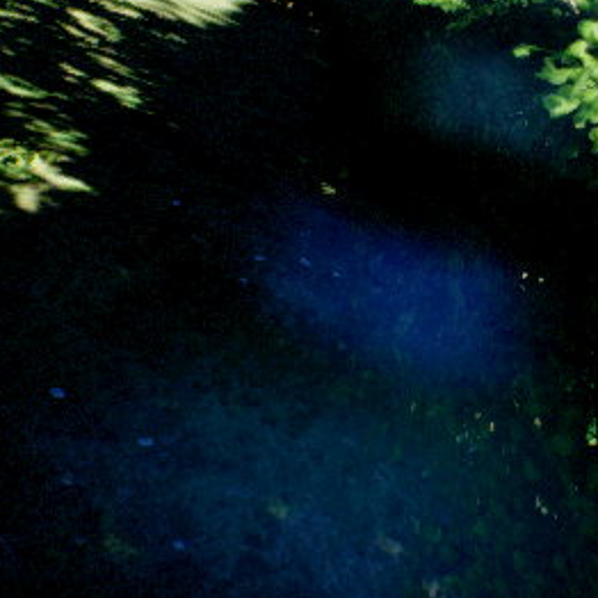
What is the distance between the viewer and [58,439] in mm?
4190

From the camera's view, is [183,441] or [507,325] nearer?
[507,325]

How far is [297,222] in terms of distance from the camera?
7879 millimetres

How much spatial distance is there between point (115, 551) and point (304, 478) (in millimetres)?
1110

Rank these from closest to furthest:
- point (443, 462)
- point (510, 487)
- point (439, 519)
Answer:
point (510, 487)
point (443, 462)
point (439, 519)

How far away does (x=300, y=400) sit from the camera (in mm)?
5051

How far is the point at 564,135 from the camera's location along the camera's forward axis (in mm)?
3344

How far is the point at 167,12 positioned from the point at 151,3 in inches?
25.7

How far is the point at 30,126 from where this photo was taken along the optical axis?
25.9ft

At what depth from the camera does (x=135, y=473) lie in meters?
4.12

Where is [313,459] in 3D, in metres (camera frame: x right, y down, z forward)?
(0.12, 0.93, 4.57)

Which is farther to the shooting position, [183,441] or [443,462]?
[183,441]

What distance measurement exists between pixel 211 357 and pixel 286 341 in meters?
0.67

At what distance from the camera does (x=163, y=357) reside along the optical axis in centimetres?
506

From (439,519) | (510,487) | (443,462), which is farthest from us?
(439,519)

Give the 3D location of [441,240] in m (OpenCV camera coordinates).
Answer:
(0.84, -0.33, 4.23)

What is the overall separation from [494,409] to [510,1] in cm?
301

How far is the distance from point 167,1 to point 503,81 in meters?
16.6

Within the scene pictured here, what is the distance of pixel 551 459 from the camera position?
2.51 m

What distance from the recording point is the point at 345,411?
5.09m

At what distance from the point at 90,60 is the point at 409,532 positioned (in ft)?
29.3

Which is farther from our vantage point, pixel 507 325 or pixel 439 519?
pixel 439 519

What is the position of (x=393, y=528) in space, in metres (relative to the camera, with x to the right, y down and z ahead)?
(0.55, 1.25, 4.25)
